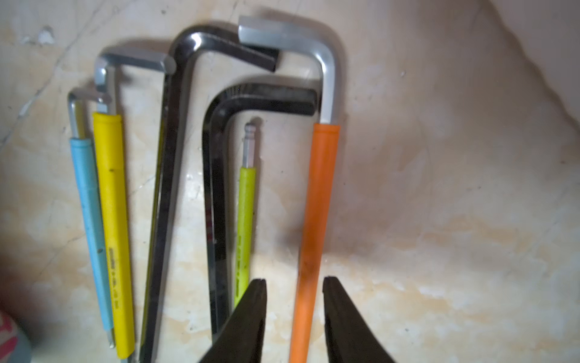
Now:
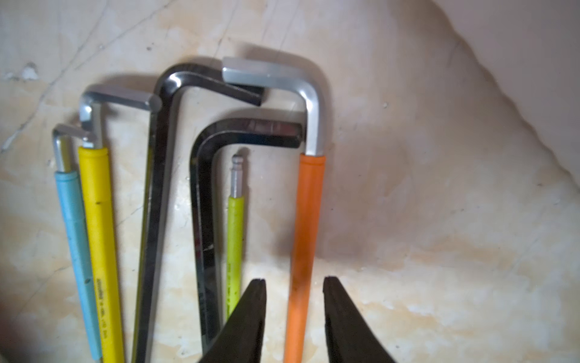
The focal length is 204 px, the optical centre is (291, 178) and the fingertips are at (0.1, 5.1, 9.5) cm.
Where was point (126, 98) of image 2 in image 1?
[140, 58]
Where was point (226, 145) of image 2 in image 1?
[240, 111]
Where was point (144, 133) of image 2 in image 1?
[158, 101]
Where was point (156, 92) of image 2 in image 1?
[171, 53]
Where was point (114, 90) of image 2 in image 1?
[129, 51]
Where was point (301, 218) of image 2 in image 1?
[313, 192]
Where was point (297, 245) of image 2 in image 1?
[308, 221]
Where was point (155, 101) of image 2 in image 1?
[170, 62]
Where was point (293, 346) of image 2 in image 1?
[301, 327]
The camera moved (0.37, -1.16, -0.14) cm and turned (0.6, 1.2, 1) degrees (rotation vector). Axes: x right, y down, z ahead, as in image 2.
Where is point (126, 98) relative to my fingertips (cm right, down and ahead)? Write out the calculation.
Match in image 1: (140, 58)
Lens distortion: small
Corrected for the turn = (140, 58) rotated by (-0.6, -1.2, -1) degrees = (132, 62)
Disparity in y = 62 - 98 = -36 px
Pixels from centre = 62 - 178 = -116 px
Depth = (focal length * move down - pixels from centre * move ahead) / disparity = (204 * (-1.16) - (-116) * (-0.14)) / (-36) = (-236.64 - 16.24) / (-36) = -252.88 / (-36) = 7.0 cm
Right of the camera ≈ -5.7 cm
Down from the camera ≈ -2.6 cm
From the fingertips = (right, down, depth) - fingertips = (-5.7, -2.6, 7.0) - (0.1, 5.1, 9.5) = (-5.8, -7.7, -2.5) cm
Between the fingers? no
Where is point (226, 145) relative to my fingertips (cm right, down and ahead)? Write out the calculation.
Match in image 1: (240, 111)
Lens distortion: small
Corrected for the turn = (240, 111) rotated by (-0.6, -1.2, -1) degrees = (234, 114)
Disparity in y = 114 - 145 = -31 px
Pixels from centre = 114 - 178 = -64 px
Depth = (focal length * move down - pixels from centre * move ahead) / disparity = (204 * (-1.16) - (-64) * (-0.14)) / (-31) = (-236.64 - 8.96) / (-31) = -245.6 / (-31) = 7.9 cm
Right of the camera = (x - centre x) * depth / focal length = (226 - 291) * 7.9 / 204 = -2.5 cm
Down from the camera = (y - centre y) * depth / focal length = (145 - 178) * 7.9 / 204 = -1.3 cm
From the fingertips = (right, down, depth) - fingertips = (-2.5, -1.3, 7.9) - (0.1, 5.1, 9.5) = (-2.6, -6.4, -1.6) cm
Between the fingers? no
